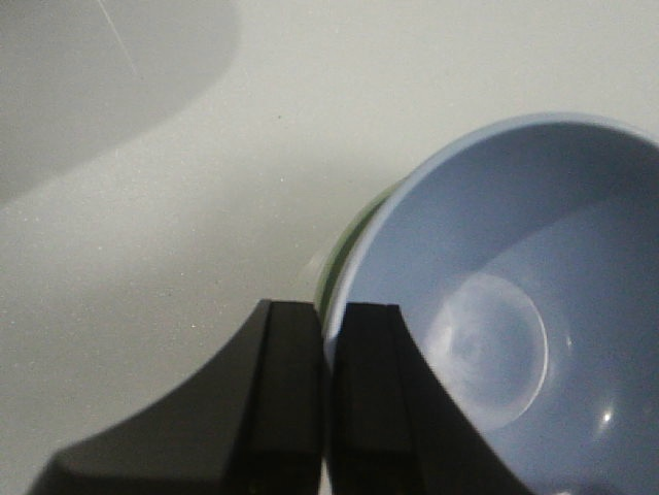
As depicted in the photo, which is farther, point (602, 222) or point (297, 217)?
point (297, 217)

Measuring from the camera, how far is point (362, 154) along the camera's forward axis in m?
0.243

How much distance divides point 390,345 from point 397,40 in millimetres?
196

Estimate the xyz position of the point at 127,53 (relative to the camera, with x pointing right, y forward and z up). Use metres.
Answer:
(-0.095, 0.237, 0.080)

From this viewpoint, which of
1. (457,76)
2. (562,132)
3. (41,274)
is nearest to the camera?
(562,132)

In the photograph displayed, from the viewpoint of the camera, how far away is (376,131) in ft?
0.806

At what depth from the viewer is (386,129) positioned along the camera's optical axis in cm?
24.7

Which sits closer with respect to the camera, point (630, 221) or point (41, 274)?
point (630, 221)

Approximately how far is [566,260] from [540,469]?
0.072 meters

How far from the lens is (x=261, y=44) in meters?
0.246

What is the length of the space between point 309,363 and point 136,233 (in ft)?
0.517

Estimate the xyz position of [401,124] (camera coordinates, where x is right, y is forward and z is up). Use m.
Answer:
(0.035, 0.248, 0.049)

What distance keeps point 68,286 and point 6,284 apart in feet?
0.081

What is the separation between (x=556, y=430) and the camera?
0.178m

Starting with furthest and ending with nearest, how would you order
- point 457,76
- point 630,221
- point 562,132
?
point 457,76, point 630,221, point 562,132

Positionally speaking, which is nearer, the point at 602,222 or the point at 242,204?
the point at 602,222

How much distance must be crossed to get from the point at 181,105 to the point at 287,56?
0.056 metres

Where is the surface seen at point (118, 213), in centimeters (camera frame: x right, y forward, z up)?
(-9.4, 22.5, 0.5)

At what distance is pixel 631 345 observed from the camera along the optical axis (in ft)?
0.569

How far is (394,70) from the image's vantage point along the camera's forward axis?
0.252m

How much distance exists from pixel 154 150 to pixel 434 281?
13.9 cm

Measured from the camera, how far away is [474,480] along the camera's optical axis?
6.7 centimetres

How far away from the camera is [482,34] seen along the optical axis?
10.27 inches
